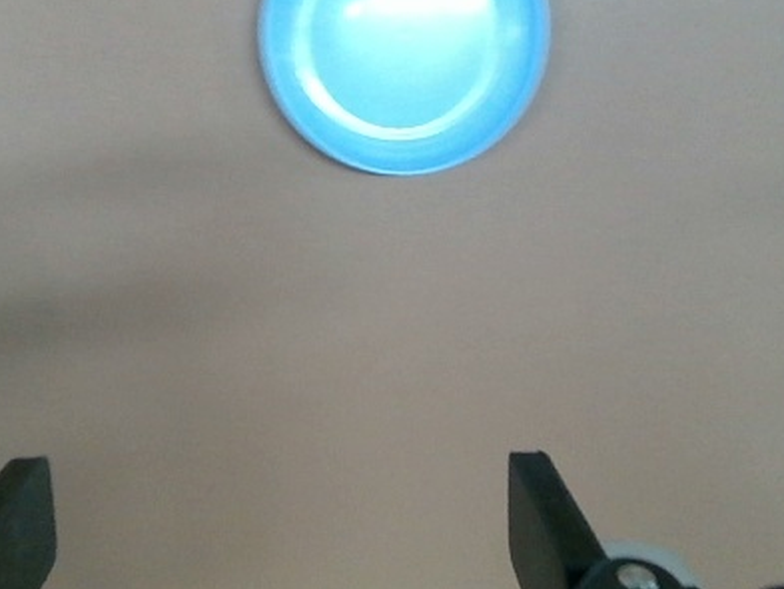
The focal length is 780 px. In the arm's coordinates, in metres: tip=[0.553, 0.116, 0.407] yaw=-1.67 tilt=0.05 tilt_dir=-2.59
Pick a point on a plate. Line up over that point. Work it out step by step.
Plate: at (403, 6)
Where the gripper would land: (293, 177)
Offset right in the picture ≈ 0.080 m
Offset up in the picture ≈ 0.121 m
Picture right, in the arm's axes = (cos(yaw), sin(yaw)) = (cos(-1.67), sin(-1.67)) = (-0.099, -0.995)
Picture up, in the arm's axes = (-sin(yaw), cos(yaw)) = (0.995, -0.099)
Move = offset right · picture right + offset up · picture up = 0.080 · (-0.099, -0.995) + 0.121 · (0.995, -0.099) = (0.112, -0.092) m
Target = tip + move = (0.553, 0.116) + (0.112, -0.092) = (0.665, 0.024) m
Distance to move = √(0.112² + (-0.092)²) = 0.145 m
Lined up already (within 0.02 m)? 0.145 ≥ 0.02, so no
